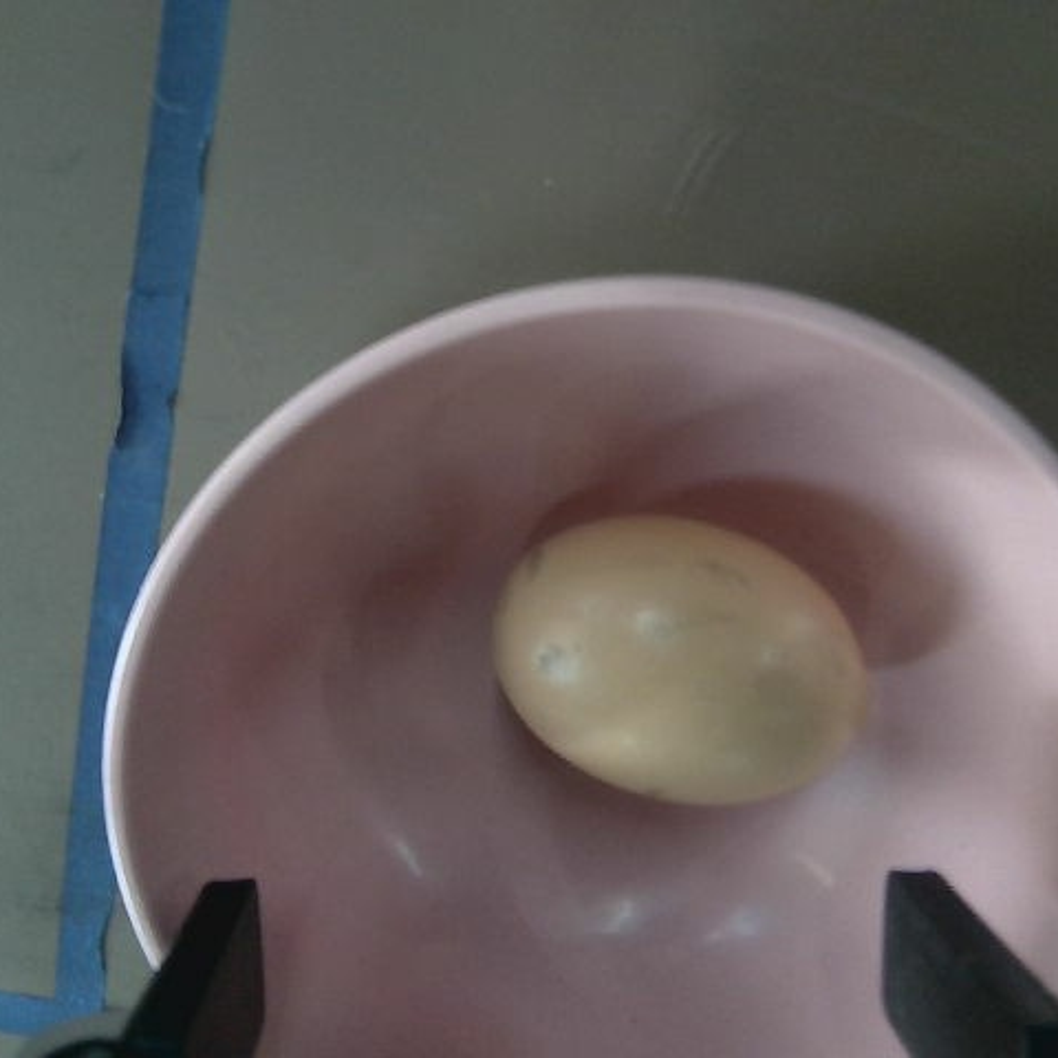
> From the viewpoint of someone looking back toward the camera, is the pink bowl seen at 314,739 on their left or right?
right
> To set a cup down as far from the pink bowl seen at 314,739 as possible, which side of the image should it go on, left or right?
right
